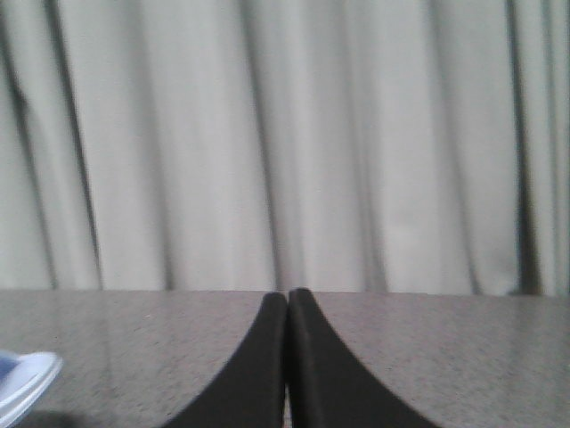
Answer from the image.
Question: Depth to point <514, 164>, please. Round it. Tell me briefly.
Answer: That's 26 inches.

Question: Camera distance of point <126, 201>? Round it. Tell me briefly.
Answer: The depth is 25 inches.

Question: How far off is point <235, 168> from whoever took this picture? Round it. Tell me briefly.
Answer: About 25 inches from the camera.

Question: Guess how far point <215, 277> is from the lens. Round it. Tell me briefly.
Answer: Approximately 27 inches.

